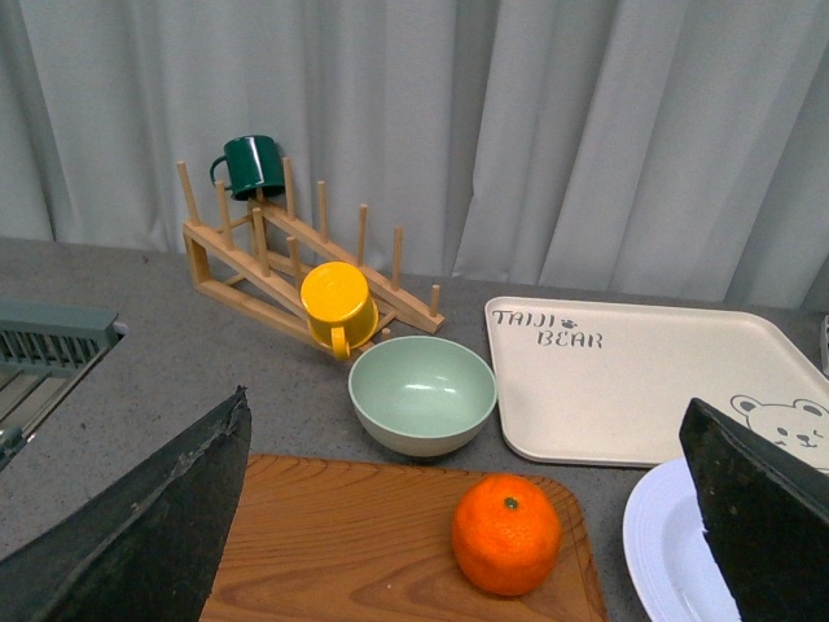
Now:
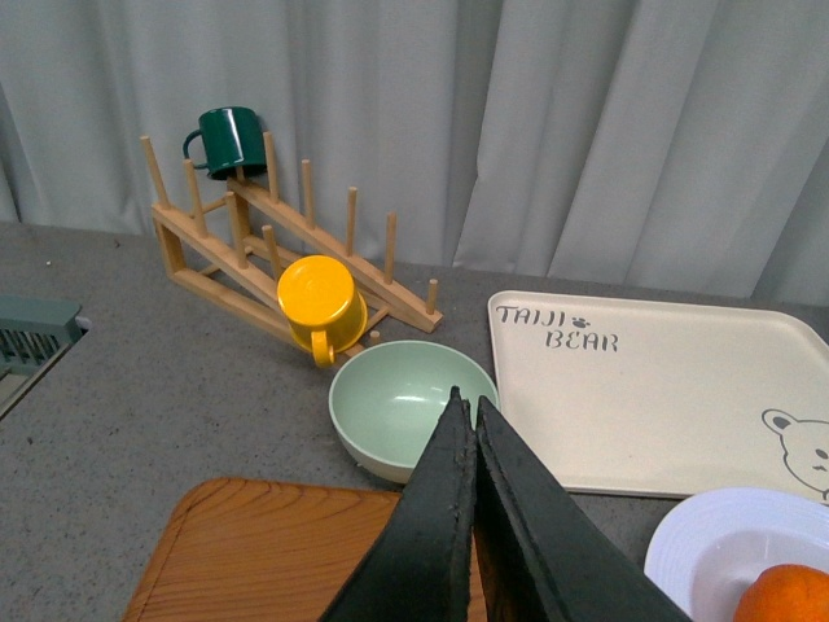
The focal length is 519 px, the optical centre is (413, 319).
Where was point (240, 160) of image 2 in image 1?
[261, 182]
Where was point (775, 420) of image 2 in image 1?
[742, 404]
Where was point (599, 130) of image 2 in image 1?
[579, 152]
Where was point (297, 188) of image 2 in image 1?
[311, 207]
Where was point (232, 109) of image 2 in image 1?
[254, 137]
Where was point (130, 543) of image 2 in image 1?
hidden
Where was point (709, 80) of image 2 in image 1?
[674, 109]
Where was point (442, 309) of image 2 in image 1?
[443, 313]
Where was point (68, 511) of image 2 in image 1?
hidden
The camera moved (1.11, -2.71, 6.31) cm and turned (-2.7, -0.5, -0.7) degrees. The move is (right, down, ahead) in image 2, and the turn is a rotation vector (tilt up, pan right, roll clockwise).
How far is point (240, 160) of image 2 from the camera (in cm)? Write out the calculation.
In image 1: (261, 182)
Lens distortion: small
With the camera's turn undone = (261, 182) rotated by (2.7, 0.5, 0.7) degrees = (266, 154)
Shift in x = 266 − 240 = 26 px
Pixels from centre = 266 − 413 = -147 px
Depth = (focal length × move right − pixels from centre × move ahead) / shift = (519 × 1.11 − (-147) × 6.31) / 26 = (576.09 − (-927.57)) / 26 = 1503.66 / 26 = 57.8 cm
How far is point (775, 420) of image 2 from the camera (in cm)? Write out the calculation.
In image 1: (742, 404)
Lens distortion: small
With the camera's turn undone = (742, 404) rotated by (2.7, 0.5, 0.7) degrees = (745, 383)
Shift in y = 383 − 420 = -37 px
Pixels from centre = 383 − 319 = 64 px
Depth = (focal length × move down − pixels from centre × move ahead) / shift = (519 × (-2.71) − 64 × 6.31) / (-37) = (-1406.49 − 403.84) / (-37) = -1810.33 / (-37) = 48.9 cm
